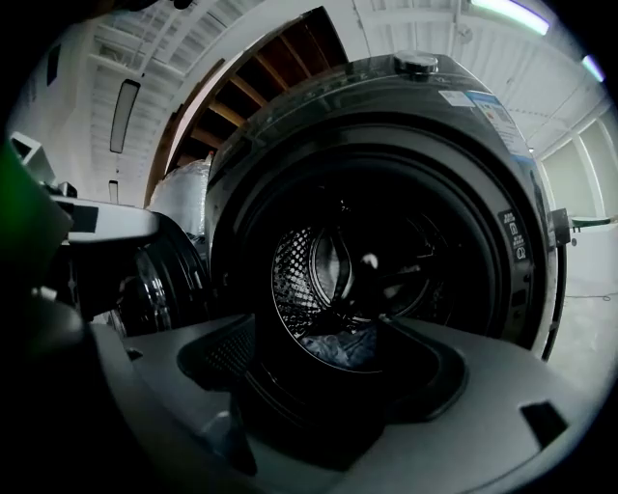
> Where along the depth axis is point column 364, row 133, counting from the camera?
13.5 cm
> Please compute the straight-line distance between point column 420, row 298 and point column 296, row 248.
53.4 cm
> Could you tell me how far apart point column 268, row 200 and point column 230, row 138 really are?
22.7 cm
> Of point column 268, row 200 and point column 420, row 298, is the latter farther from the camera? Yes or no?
yes
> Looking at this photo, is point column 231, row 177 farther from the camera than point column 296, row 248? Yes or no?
no
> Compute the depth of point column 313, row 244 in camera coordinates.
63.6 cm
